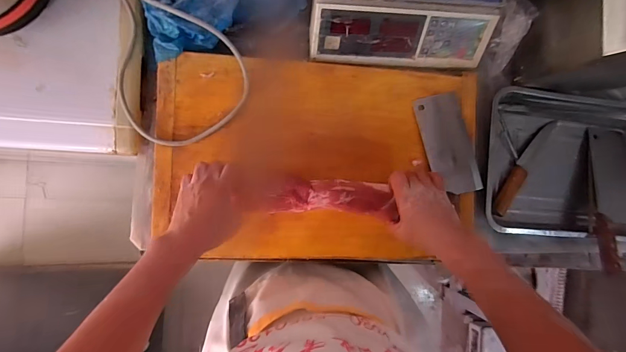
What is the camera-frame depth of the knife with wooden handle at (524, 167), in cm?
68.9
